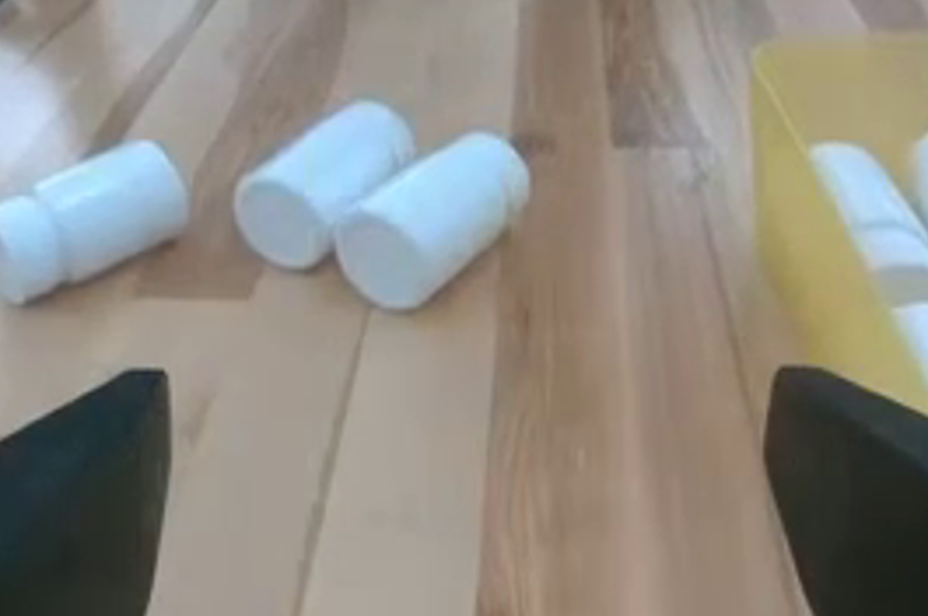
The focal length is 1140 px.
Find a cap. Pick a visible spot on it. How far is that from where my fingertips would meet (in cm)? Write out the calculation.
Where the fingertips would meet: pixel (475, 409), depth ≈ 10.9 cm
Cap: pixel (22, 246), depth ≈ 39.5 cm
Forward = object depth − fingertip depth = 39.5 − 10.9 = 28.6 cm
Right of the fingertips ≈ -13.0 cm
Down from the fingertips ≈ -0.8 cm
Distance = √(forward² + right² + down²) = √(28.6² + (-13.0)² + (-0.8)²) = 31.4 cm
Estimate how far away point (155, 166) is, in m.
0.427
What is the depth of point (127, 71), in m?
0.588
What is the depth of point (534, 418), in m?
0.342
